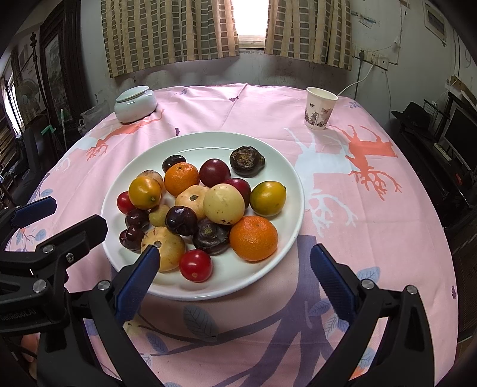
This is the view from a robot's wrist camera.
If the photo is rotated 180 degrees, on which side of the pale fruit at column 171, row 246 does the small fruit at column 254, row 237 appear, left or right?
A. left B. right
A.
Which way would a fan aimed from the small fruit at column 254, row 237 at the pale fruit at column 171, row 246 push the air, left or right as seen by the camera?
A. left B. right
A.
